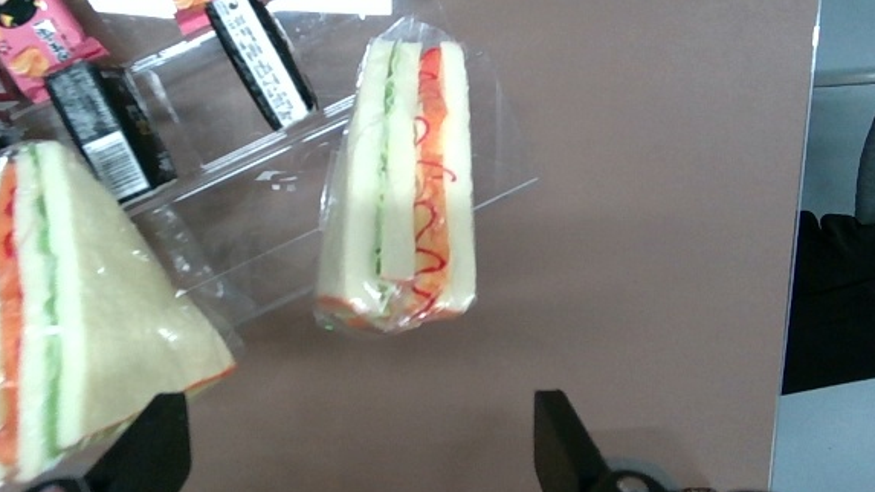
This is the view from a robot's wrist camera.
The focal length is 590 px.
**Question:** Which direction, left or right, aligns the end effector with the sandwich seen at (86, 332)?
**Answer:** left

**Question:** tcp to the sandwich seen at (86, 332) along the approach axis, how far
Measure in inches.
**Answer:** 2.7

